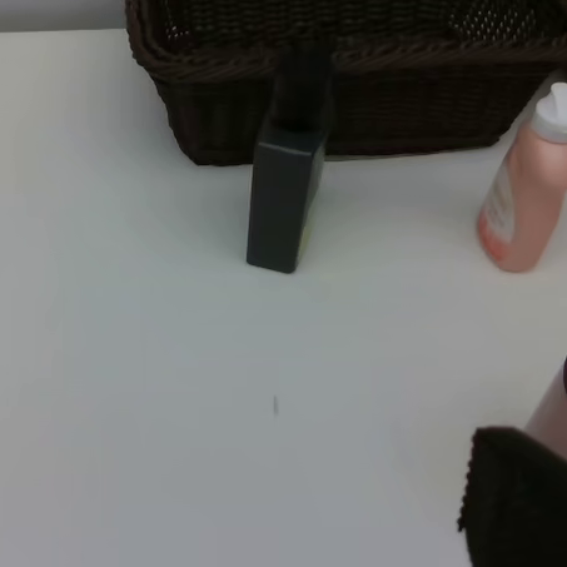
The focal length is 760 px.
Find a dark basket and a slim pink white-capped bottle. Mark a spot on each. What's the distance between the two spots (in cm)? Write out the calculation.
Dark basket: pixel (444, 50), depth: about 47.1 cm
Slim pink white-capped bottle: pixel (542, 165), depth: about 42.5 cm
Offset across the image: about 8.6 cm
Depth offset = 47.1 - 42.5 = 4.6 cm
Total distance = sqrt(offset across the image^2 + depth offset^2) = sqrt(8.6^2 + 4.6^2) = 9.8 cm
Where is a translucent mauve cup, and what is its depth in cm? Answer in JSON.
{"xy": [565, 423], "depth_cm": 32.9}
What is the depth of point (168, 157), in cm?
55.6
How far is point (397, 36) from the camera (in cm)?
63.9
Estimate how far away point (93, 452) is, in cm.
40.4
